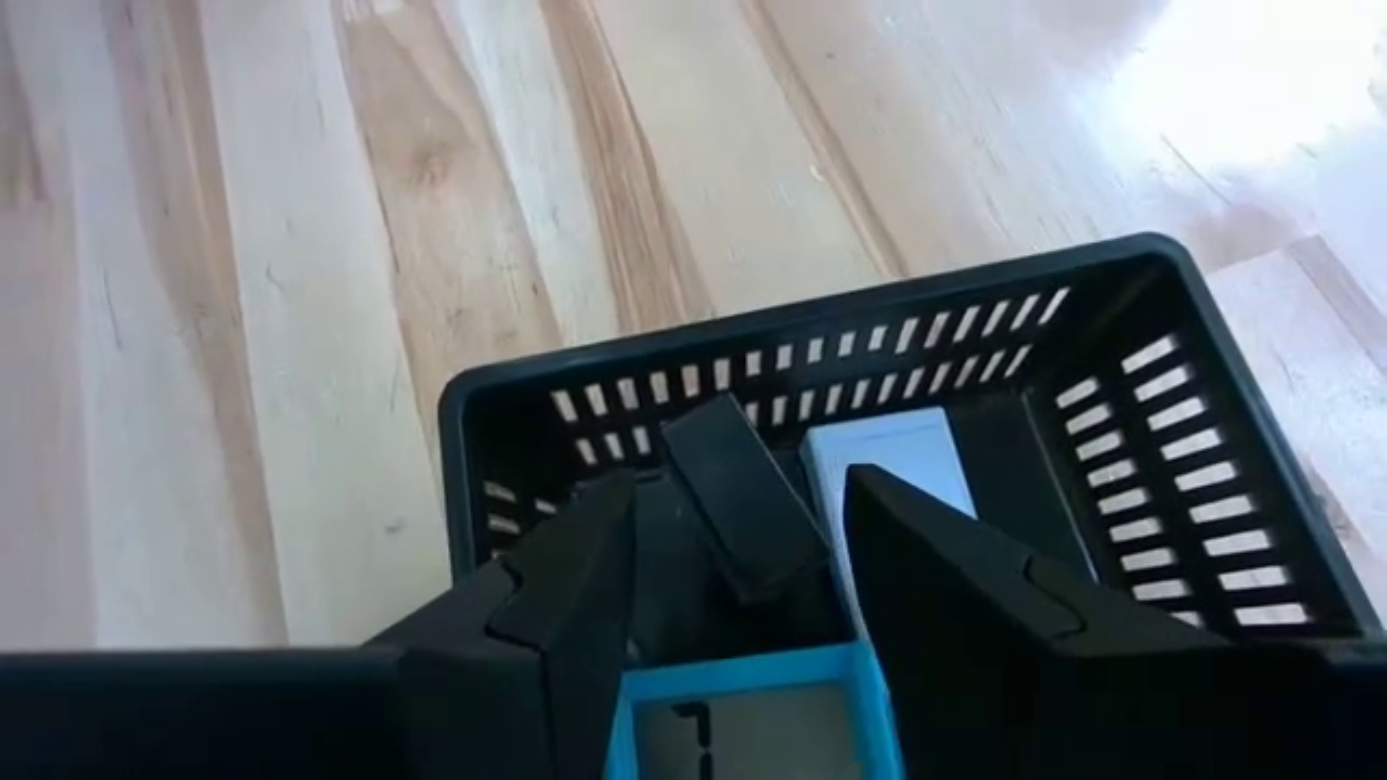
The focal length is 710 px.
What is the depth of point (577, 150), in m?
0.222
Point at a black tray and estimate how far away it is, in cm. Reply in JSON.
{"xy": [1128, 412], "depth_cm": 15.9}
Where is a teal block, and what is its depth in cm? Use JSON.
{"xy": [746, 711], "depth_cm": 14.8}
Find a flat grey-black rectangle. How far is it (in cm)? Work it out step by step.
Position in the image: (740, 503)
Endpoints: (700, 408), (790, 585)
Span in the image = sqrt((790 - 700)^2 + (585 - 408)^2) = 199 px
Actual span ≈ 3.4 cm
Depth = focal length * actual span / span in the image = 710 * 3.4 / 199 = 12.1 cm
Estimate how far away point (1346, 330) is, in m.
0.195
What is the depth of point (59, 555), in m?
0.183
